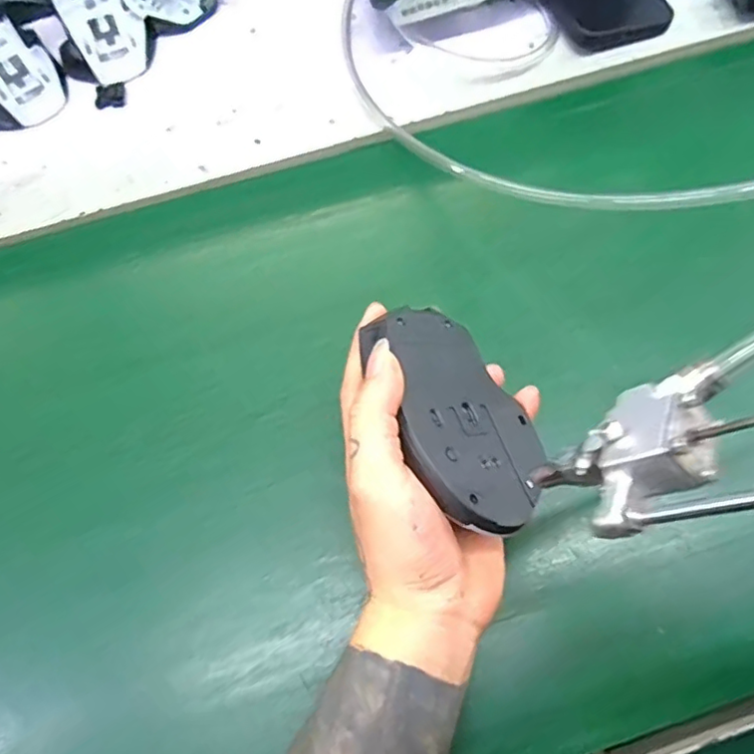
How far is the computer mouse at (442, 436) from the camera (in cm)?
28.9
